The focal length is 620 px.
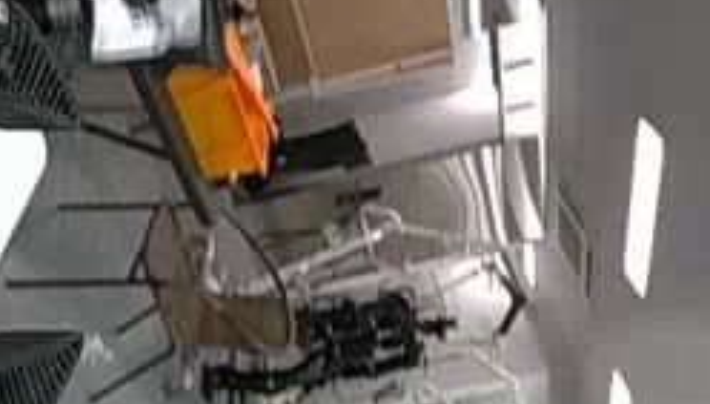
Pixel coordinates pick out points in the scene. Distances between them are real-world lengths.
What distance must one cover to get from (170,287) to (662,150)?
2.875m

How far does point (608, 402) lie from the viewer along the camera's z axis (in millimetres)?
5441

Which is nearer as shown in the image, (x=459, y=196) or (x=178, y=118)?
(x=178, y=118)

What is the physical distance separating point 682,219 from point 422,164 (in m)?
1.852

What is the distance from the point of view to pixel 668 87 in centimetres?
339.7

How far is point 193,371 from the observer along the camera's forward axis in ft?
10.058

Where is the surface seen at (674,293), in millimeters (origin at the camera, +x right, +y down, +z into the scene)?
(1860, 546, 3862)

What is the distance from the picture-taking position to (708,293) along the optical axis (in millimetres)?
3469

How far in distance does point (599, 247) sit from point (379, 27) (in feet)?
8.031

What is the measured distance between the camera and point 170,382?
2819mm

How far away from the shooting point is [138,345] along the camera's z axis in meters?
2.620

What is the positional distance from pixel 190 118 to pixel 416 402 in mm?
4209

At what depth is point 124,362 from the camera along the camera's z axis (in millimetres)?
2463

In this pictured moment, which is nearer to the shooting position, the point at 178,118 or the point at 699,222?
the point at 178,118

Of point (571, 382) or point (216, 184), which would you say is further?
point (571, 382)

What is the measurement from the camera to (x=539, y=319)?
6.655 m

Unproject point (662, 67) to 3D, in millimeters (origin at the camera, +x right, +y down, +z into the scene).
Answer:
(1566, -690, 3417)

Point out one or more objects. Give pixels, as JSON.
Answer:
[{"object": "held packet", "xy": [138, 12]}]
